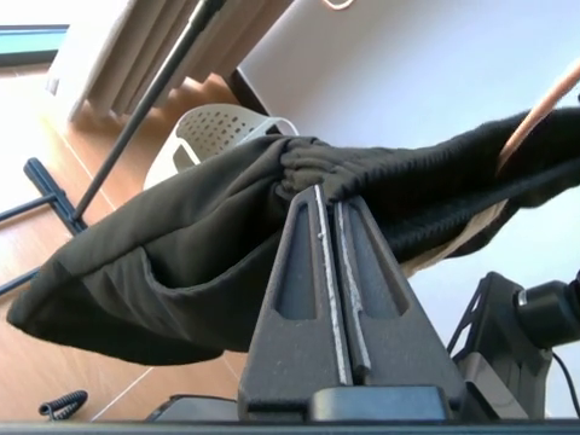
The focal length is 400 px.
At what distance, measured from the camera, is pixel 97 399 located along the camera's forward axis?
922 millimetres

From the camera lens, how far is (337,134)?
1.57m

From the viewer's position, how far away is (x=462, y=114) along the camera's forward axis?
129.9 cm

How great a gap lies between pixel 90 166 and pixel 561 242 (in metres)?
1.45

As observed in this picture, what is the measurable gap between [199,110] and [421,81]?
2.466 feet

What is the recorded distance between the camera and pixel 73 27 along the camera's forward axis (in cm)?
100.6

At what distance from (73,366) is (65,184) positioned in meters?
0.50

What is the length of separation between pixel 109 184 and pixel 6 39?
52.5 centimetres

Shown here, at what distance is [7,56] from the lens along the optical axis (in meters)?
1.17

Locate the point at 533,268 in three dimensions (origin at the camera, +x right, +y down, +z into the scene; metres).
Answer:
(0.774, 0.163, 1.220)

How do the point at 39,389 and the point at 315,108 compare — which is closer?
the point at 39,389

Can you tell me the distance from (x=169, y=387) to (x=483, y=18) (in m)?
1.40

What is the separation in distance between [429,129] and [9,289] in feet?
4.34

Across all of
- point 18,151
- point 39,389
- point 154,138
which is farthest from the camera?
point 154,138

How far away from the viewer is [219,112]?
48.37 inches

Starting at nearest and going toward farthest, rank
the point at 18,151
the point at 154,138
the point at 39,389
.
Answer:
the point at 39,389 → the point at 18,151 → the point at 154,138

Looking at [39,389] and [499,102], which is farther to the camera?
[499,102]

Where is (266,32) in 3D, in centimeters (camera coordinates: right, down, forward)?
(-9.1, -72.6, 152.9)

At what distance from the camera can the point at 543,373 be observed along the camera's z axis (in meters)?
0.53

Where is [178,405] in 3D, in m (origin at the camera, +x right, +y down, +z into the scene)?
(-0.232, 0.391, 0.814)

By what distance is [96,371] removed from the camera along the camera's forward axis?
0.95m

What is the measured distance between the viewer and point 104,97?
1.18 m

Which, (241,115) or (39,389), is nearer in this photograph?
(39,389)
